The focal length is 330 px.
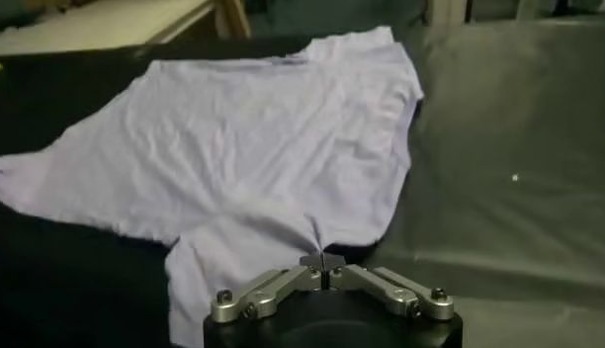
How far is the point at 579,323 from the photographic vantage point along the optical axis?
218 mm

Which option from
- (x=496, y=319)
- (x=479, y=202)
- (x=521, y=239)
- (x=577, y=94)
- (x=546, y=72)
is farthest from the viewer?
(x=546, y=72)

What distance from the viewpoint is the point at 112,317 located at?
29.7cm

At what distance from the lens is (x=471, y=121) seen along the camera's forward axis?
40.0cm

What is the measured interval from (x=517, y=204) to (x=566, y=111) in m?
0.168

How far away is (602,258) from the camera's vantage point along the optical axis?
24.7 cm

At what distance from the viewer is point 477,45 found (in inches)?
21.12

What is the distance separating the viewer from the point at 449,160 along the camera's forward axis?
0.359 meters

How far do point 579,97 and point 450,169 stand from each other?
20.1 cm

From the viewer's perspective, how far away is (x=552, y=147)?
1.117 ft

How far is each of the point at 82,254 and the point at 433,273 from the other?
37.0 cm

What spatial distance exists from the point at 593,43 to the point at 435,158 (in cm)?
33.5

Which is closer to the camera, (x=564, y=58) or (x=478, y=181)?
(x=478, y=181)

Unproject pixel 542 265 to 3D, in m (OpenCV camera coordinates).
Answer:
(0.191, 0.073, 0.253)

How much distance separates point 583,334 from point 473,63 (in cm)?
40.4

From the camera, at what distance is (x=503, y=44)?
1.709 ft

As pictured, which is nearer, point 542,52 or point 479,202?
point 479,202

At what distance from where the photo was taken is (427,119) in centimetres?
42.2

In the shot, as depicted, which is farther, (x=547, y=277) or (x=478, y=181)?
(x=478, y=181)

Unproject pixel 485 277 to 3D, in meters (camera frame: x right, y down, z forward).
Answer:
(0.147, 0.082, 0.255)

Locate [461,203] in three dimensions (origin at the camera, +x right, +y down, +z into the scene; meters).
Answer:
(0.155, 0.028, 0.314)

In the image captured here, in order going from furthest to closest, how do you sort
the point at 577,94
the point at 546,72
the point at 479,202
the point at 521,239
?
the point at 546,72, the point at 577,94, the point at 479,202, the point at 521,239

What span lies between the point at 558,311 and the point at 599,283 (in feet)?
0.137
